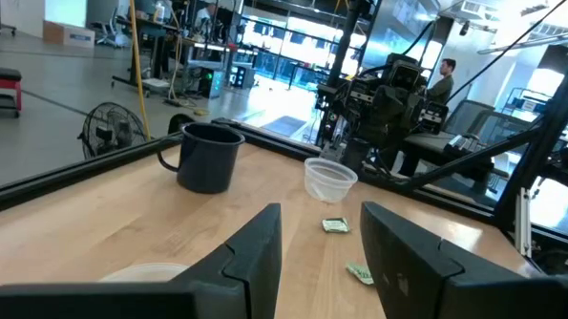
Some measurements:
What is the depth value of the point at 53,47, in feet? 17.4 feet
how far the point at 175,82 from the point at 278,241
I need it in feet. 15.2 feet
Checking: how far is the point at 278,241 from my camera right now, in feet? 0.3 feet
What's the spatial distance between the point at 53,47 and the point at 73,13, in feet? 2.2 feet
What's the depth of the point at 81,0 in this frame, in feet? 17.0 feet
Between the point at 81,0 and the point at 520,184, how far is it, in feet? 21.6 feet
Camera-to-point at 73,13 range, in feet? 16.9 feet
